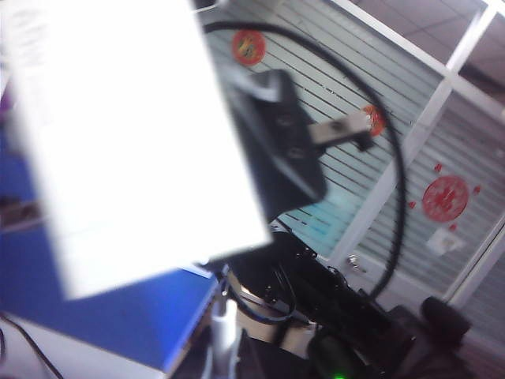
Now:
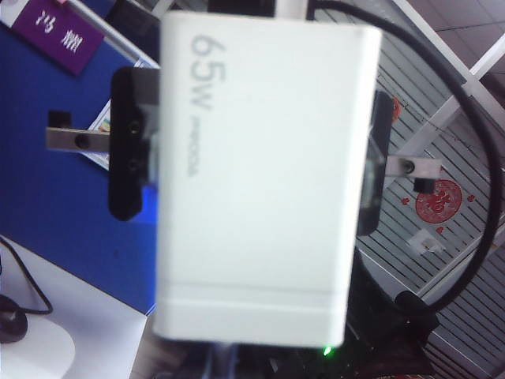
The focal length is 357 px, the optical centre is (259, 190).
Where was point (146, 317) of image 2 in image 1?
[163, 373]
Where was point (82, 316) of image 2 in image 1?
out of view
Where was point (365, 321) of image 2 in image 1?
[370, 345]
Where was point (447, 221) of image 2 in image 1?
[458, 217]
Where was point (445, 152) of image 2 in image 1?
[441, 149]
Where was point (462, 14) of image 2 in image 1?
[428, 14]
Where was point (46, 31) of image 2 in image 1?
hidden
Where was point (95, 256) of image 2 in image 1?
[103, 321]
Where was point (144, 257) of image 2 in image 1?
[152, 313]
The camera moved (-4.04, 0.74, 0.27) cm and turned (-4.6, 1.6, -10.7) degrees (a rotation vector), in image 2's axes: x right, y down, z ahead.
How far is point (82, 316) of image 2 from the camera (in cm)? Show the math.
In image 1: out of view, so can't triangulate
Estimated depth ~ 66.8 cm
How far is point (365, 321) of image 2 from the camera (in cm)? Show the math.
In image 1: (370, 345)
Lens distortion: small
With the camera's turn undone = (370, 345) rotated by (4.6, -1.6, 10.7) degrees = (329, 327)
Parallax in x = 329 - 365 = -36 px
Pixels from centre = 329 - 259 = 70 px
Depth = (focal length * move right - pixels from centre * move ahead) / parallax = (357 * (-4.04) - 70 * 0.27) / (-36) = (-1442.28 - 18.9) / (-36) = -1461.18 / (-36) = 40.6 cm
